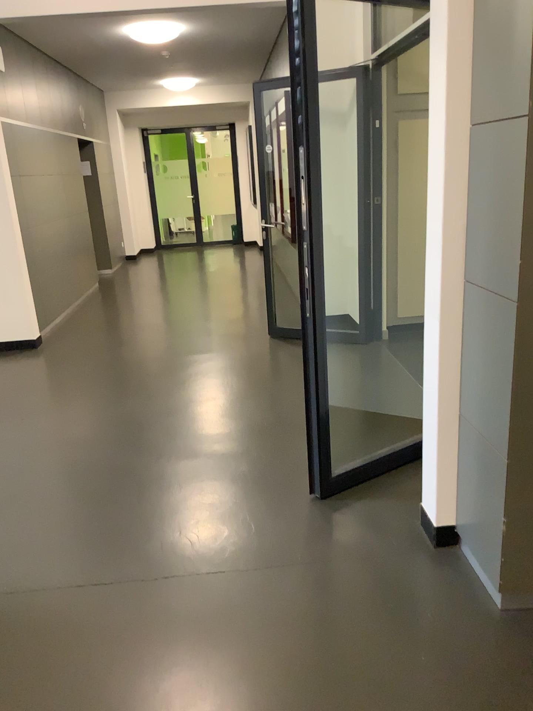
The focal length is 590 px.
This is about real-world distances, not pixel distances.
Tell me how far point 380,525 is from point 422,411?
23.4 inches

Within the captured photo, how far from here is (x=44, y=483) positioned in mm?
3127

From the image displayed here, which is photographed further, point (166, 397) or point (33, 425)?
point (166, 397)

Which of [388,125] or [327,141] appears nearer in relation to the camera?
[388,125]

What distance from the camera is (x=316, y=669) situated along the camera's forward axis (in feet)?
6.08

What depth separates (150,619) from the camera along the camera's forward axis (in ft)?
6.91

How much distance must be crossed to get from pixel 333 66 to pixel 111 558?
8.70ft

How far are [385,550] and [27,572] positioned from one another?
4.80ft

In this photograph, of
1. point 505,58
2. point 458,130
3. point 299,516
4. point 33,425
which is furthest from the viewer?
point 33,425

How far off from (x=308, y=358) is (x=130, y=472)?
125 cm

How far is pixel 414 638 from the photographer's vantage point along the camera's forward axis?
6.37 feet

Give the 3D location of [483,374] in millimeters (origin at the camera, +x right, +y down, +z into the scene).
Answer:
(721, 90, 1957)

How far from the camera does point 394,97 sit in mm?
2959

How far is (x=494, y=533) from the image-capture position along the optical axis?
1964 mm

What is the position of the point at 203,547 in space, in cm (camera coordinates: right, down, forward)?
(-26, 84, 250)

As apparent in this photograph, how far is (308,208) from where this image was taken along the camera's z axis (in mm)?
2400

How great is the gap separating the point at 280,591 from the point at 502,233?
1.48 metres

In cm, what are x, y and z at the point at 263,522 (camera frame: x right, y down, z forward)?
(-1, 78, 265)

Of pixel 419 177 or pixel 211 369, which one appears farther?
pixel 211 369

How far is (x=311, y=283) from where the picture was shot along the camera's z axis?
97.9 inches

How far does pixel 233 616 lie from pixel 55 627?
0.63m

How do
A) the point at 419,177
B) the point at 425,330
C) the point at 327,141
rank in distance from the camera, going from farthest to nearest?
the point at 327,141 > the point at 419,177 > the point at 425,330

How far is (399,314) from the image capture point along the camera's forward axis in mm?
3219
